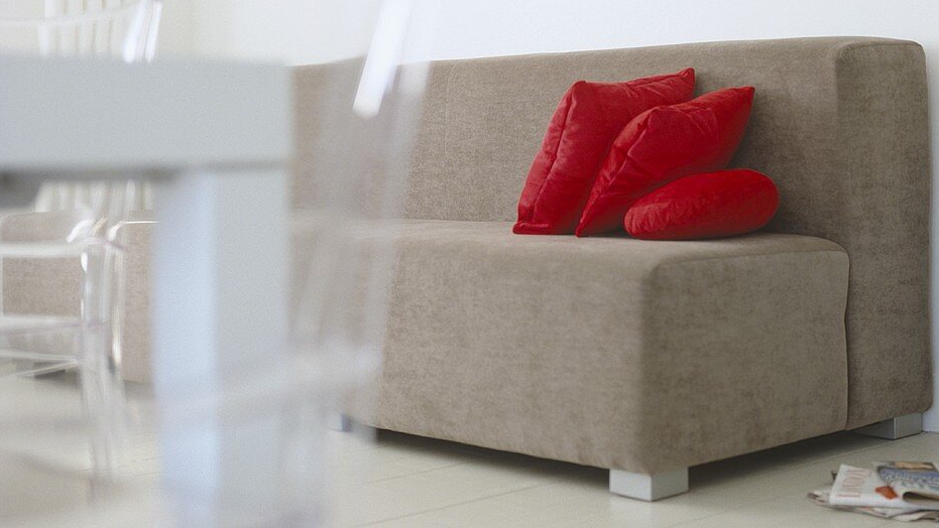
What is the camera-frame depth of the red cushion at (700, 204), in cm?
259.2
